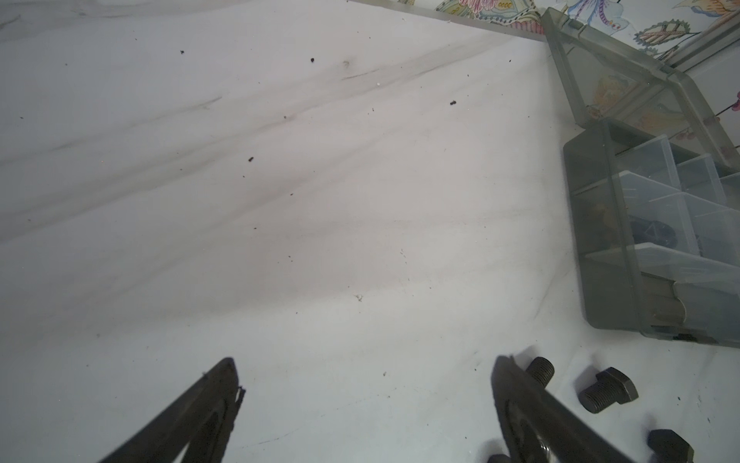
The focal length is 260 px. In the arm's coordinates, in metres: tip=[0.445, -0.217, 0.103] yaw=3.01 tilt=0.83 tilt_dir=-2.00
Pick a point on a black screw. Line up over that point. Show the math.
Black screw: pixel (613, 388)
Going straight down, the gripper lands at: (327, 346)
Gap right in the picture ≈ 0.234 m
Gap up in the picture ≈ -0.036 m
Picture right, in the arm's axes = (cos(yaw), sin(yaw)) = (cos(3.01), sin(3.01)) = (-0.991, 0.131)
Picture up, in the arm's axes = (-sin(yaw), cos(yaw)) = (-0.131, -0.991)
Move = gap right · picture right + gap up · picture up = 0.234 · (-0.991, 0.131) + (-0.036) · (-0.131, -0.991) = (-0.227, 0.066) m
Target = tip + move = (0.445, -0.217) + (-0.227, 0.066) = (0.218, -0.151) m
Distance to move = √((-0.227)² + 0.066²) = 0.236 m
Lined up before the move (within 0.02 m)? 0.236 ≥ 0.02, so no
